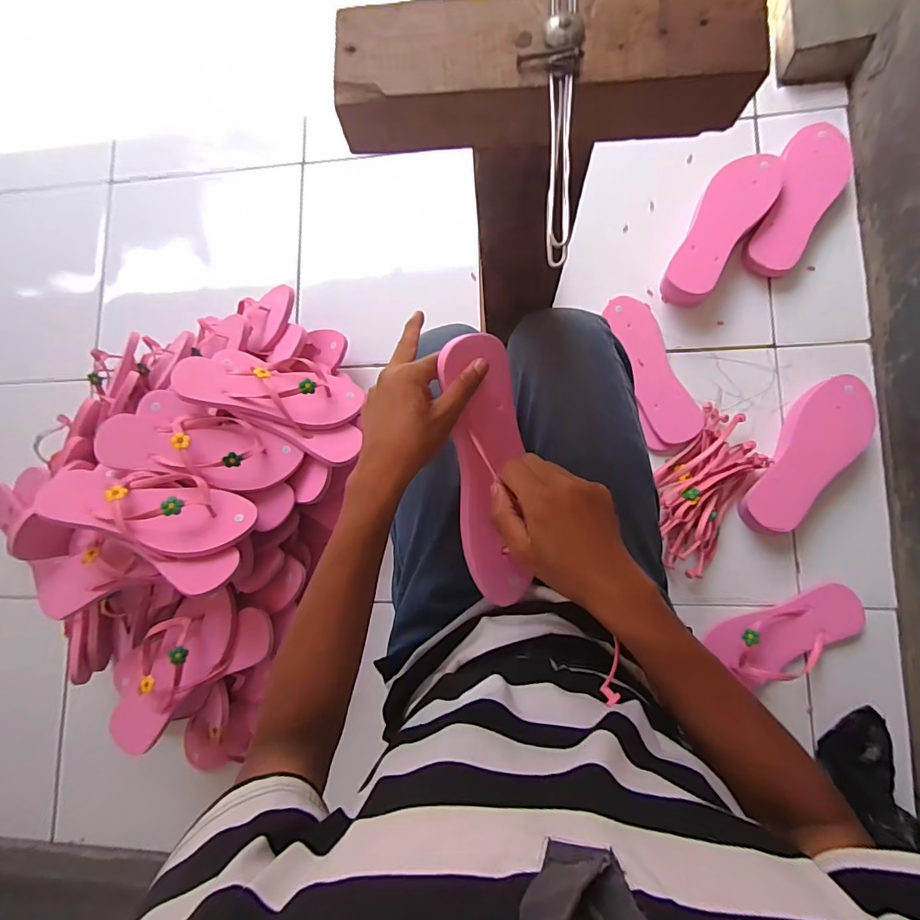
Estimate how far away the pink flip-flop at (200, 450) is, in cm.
64.7
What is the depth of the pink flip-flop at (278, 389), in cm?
68.0
